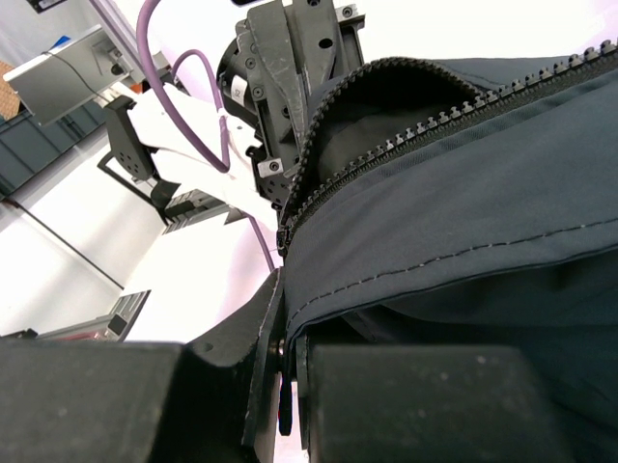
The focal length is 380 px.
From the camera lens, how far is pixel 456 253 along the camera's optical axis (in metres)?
0.078

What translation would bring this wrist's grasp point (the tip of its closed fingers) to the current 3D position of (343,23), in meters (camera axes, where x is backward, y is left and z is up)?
(-0.075, -0.027, 0.145)

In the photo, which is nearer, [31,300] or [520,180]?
[520,180]

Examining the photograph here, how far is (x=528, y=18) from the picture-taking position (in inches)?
21.62

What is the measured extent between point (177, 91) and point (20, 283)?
226.0cm

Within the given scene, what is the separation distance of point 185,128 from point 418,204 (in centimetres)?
33.0

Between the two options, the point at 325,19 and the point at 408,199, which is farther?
the point at 325,19

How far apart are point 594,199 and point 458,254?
27 millimetres

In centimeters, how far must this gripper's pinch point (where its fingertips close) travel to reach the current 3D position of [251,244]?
57.5

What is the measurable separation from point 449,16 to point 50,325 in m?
2.486

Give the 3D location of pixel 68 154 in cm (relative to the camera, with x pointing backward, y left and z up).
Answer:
(-245.1, 158.0, 54.0)

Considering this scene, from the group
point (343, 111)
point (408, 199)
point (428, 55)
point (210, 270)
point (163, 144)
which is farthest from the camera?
point (210, 270)

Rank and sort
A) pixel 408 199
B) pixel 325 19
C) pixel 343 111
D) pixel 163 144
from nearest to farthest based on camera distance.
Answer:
pixel 408 199, pixel 343 111, pixel 325 19, pixel 163 144

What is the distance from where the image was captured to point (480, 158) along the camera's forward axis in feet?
0.296

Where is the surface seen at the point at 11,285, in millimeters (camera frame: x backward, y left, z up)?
(-2054, 1640, -269)

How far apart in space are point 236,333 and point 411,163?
2.46 inches

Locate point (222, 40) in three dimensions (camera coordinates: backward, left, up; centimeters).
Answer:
(-54.6, 12.6, 28.7)

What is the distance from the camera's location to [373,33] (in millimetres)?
596

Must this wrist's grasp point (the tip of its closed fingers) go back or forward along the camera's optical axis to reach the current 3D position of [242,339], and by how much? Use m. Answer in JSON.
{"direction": "back", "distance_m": 0.068}

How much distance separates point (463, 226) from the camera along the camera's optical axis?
3.18 inches

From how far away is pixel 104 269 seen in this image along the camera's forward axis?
8.154 feet

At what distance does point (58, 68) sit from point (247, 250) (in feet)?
1.885

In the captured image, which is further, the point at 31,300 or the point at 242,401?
the point at 31,300

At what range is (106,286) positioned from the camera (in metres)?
2.462

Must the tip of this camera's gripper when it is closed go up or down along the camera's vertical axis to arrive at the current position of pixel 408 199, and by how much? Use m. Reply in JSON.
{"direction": "up", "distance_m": 0.026}

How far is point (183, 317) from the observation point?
25.26 inches

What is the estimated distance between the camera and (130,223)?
268.8 cm
